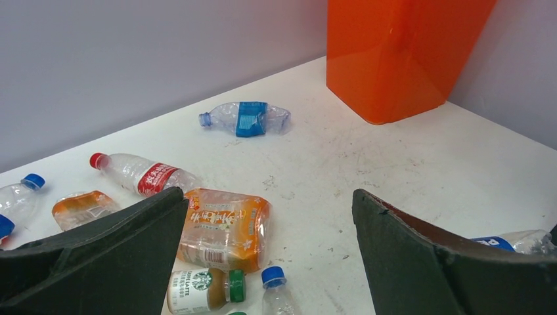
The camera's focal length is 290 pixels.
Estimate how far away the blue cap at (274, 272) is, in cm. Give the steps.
Physical size: about 2.8 cm
Opposite edges: (261, 276), (282, 271)
Size in pixels = sqrt((282 - 261)^2 + (276 - 271)^2) = 22 px
Distance = focal length * physical size / size in pixels = 290 * 2.8 / 22 = 36.9 cm
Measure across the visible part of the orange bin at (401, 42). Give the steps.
Physical size: about 30.3 cm
Opposite edges: (327, 62), (465, 62)
Size in pixels = 465 - 327 = 138 px
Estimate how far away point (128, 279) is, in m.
0.093
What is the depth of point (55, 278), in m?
0.063
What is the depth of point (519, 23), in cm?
57.5
